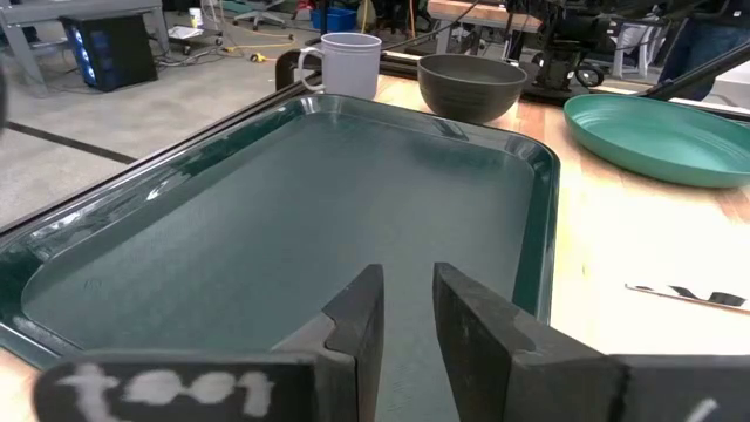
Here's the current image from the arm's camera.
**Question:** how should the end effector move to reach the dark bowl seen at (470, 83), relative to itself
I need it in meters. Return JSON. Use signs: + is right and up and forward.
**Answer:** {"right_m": 0.105, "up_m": 0.048, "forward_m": 0.412}

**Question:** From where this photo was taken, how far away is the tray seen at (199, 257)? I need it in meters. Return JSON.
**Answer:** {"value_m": 0.282}

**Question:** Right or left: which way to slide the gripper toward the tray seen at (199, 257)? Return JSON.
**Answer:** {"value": "left"}

